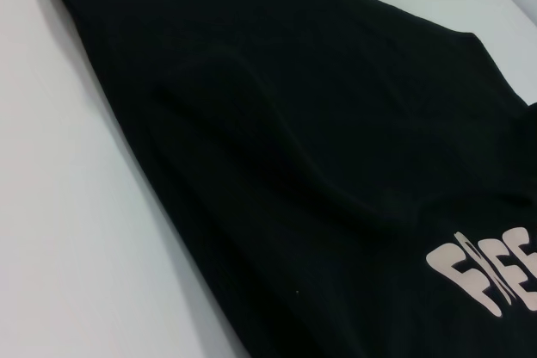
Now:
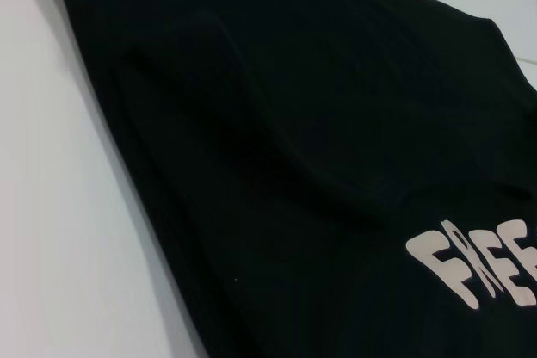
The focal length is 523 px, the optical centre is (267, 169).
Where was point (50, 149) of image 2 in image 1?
[112, 188]
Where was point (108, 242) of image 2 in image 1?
[164, 280]
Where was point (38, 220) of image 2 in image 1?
[100, 255]
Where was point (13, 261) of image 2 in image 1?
[77, 294]
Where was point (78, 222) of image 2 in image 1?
[137, 259]
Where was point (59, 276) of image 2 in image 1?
[119, 311]
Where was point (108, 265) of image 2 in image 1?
[164, 302]
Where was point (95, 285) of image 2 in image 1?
[152, 321]
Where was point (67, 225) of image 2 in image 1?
[127, 262]
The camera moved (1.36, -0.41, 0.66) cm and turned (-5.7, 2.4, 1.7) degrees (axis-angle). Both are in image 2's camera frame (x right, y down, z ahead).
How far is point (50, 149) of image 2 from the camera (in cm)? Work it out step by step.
Same point in image 1: (112, 188)
Lens distortion: small
With the camera's turn undone = (112, 188) rotated by (5.7, -2.4, -1.7) degrees = (88, 141)
Disparity in x = 88 − 50 = 38 px
Pixels from centre = 88 − 267 = -179 px
Depth = (focal length × move right − pixels from centre × move ahead) / disparity = (523 × 1.36 − (-179) × 0.66) / 38 = (711.28 − (-118.14)) / 38 = 829.42 / 38 = 21.8 cm
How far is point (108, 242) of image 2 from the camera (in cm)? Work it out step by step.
Same point in image 1: (164, 280)
Lens distortion: small
With the camera's turn undone = (164, 280) rotated by (5.7, -2.4, -1.7) degrees = (145, 231)
Disparity in x = 145 − 108 = 37 px
Pixels from centre = 145 − 267 = -122 px
Depth = (focal length × move right − pixels from centre × move ahead) / disparity = (523 × 1.36 − (-122) × 0.66) / 37 = (711.28 − (-80.52)) / 37 = 791.8 / 37 = 21.4 cm
